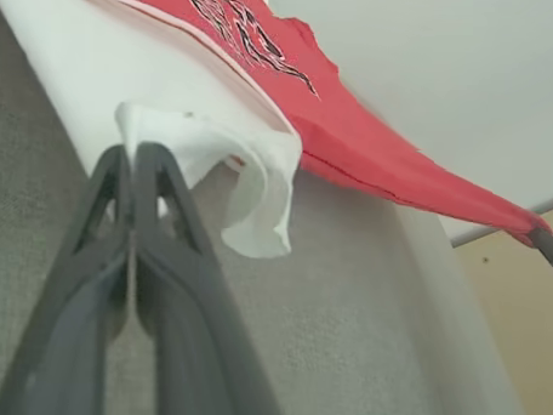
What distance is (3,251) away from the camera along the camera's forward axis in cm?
16.8

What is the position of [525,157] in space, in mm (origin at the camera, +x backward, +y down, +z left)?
(-1152, -93, -424)

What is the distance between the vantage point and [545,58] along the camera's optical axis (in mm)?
928

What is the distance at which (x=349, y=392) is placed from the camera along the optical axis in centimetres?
33.4

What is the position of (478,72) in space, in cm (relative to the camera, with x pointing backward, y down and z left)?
(-91.4, -19.6, -28.1)

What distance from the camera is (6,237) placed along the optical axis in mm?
171

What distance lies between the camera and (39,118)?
0.668 ft

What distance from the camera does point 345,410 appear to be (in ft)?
1.055

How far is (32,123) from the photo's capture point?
0.653 feet

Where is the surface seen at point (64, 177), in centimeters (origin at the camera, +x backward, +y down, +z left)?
(-20.4, -1.0, 7.6)

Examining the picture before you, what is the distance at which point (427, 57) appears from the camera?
0.863 metres

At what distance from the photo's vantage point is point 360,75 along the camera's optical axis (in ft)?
2.803
